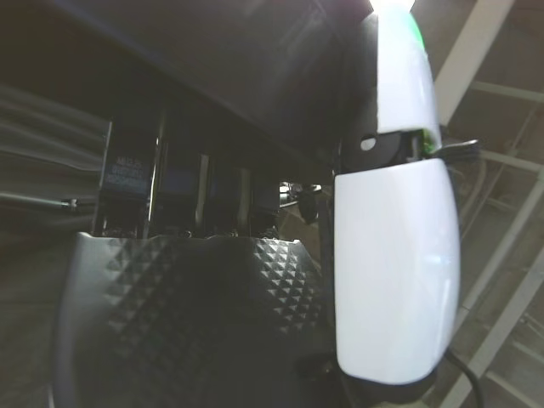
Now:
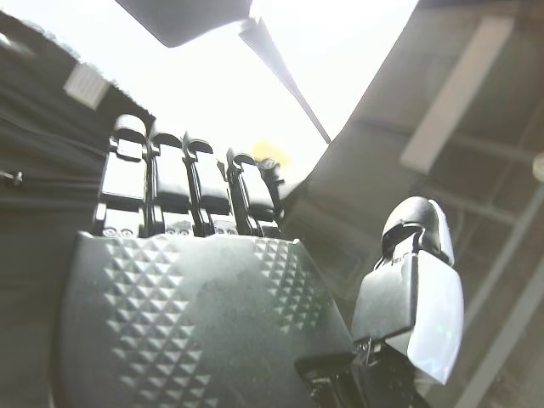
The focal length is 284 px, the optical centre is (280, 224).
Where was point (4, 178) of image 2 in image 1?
[61, 207]
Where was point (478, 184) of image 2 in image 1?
[502, 130]
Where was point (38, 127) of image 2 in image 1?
[73, 147]
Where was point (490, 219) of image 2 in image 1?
[514, 167]
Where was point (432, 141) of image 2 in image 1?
[451, 89]
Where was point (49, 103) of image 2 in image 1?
[77, 120]
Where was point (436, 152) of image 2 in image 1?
[455, 101]
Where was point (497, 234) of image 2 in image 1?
[522, 181]
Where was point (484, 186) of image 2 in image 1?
[508, 132]
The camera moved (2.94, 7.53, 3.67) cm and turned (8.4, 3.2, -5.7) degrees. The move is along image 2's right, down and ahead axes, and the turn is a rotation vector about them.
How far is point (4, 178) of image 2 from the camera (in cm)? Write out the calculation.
Same point in image 1: (61, 207)
Lens distortion: too large to triangulate
Depth ≈ 44.0 cm
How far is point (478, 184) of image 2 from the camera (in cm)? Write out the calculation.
Same point in image 1: (502, 130)
Lens distortion: too large to triangulate
Depth ≈ 183.2 cm
